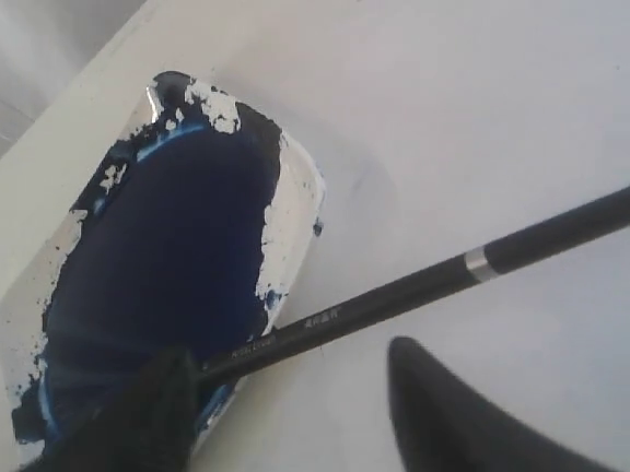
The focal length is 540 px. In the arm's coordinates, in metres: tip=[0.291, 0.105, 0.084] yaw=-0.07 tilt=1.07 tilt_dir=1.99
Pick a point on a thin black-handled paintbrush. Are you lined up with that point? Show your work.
Thin black-handled paintbrush: at (368, 307)
Where the gripper would land if it went straight down: (450, 446)
Error right in the image: about -0.004 m
Error up in the image: about 0.037 m
Image right, in the arm's axes = (cos(yaw), sin(yaw)) = (cos(-0.07), sin(-0.07)) = (0.998, -0.070)
Image up, in the arm's axes = (-sin(yaw), cos(yaw)) = (0.070, 0.998)
Move = error right * image right + error up * image up = -0.004 * (0.998, -0.070) + 0.037 * (0.070, 0.998) = (-0.001, 0.037) m
Target = tip + move = (0.291, 0.105) + (-0.001, 0.037) = (0.290, 0.142) m
Distance to move = sqrt((-0.001)^2 + 0.037^2) = 0.037 m
Lined up (within 0.02 m)? 0.037 >= 0.02, so no
